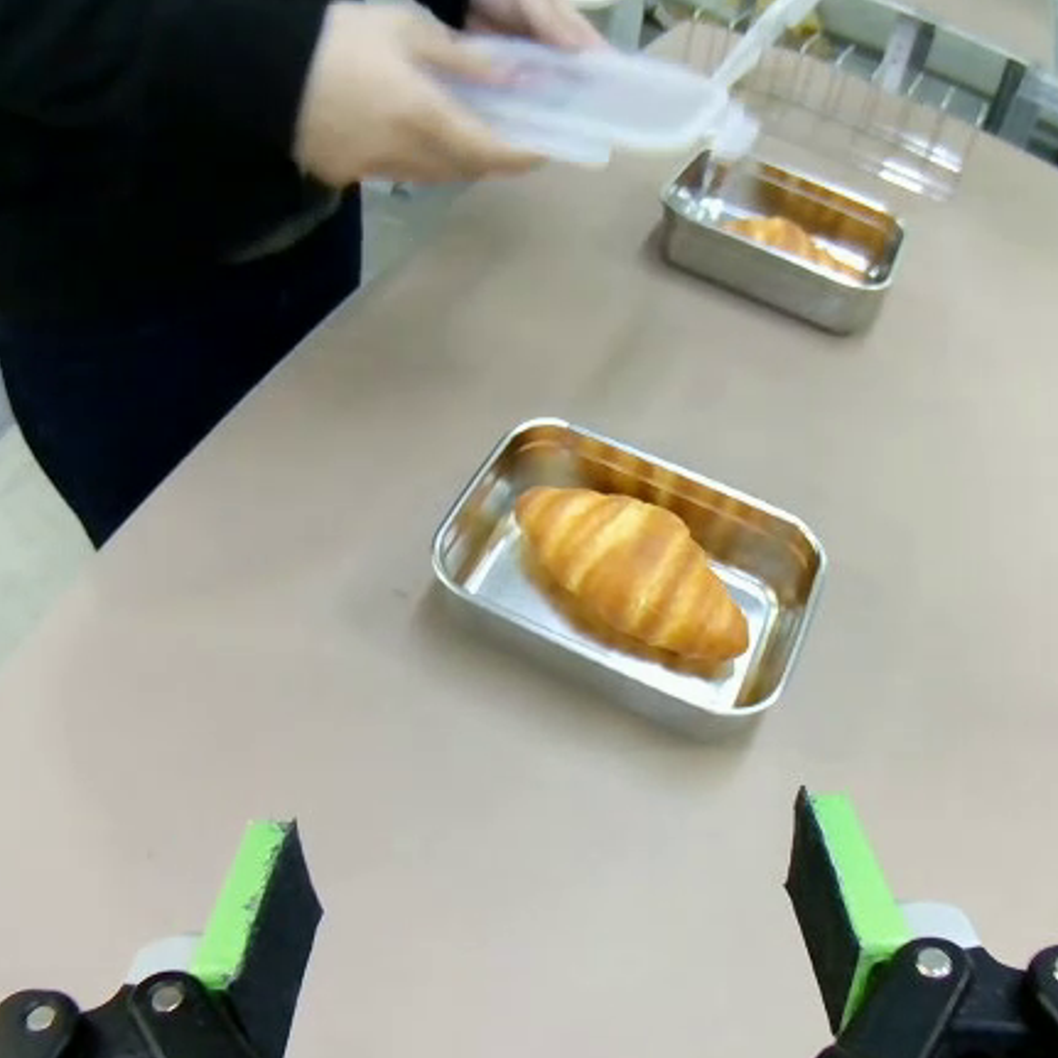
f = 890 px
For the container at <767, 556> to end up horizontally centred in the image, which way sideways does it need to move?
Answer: left
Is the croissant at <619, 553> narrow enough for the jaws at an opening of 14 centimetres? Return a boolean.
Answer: true
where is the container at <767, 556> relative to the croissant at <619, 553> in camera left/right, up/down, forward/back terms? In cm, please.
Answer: right: 8.4, then down: 0.1, then forward: 2.1
